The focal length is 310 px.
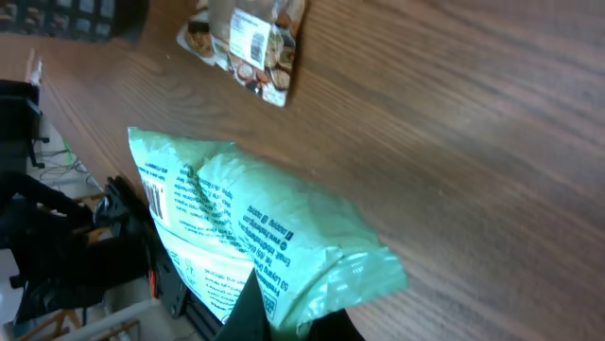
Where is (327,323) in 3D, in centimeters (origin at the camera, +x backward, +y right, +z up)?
(-6.2, 0.6, -3.1)

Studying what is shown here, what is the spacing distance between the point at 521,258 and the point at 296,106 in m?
0.21

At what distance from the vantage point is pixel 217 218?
0.326 ft

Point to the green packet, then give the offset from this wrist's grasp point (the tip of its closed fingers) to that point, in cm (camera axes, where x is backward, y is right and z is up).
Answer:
(236, 224), offset (0.5, -1.8, 1.9)

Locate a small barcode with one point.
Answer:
[156, 198]

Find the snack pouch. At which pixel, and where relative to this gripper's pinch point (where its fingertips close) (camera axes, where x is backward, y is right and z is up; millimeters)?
(248,40), offset (-177, -46, 149)

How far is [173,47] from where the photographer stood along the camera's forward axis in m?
0.40

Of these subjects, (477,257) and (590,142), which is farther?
(477,257)

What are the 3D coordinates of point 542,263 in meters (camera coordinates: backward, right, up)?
(-0.190, 0.152, -0.059)

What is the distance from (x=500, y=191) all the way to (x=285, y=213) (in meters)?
0.18

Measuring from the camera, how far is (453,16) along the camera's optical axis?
0.680ft

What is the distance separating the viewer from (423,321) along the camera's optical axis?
236mm

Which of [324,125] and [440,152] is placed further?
[324,125]

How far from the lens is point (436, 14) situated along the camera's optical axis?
8.40 inches

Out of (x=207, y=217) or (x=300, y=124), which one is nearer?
(x=207, y=217)

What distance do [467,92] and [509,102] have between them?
0.03m

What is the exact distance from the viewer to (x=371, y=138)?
0.25m

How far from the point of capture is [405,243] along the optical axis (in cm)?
24.0

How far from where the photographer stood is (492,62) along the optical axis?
19.6 centimetres

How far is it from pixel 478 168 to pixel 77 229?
418mm
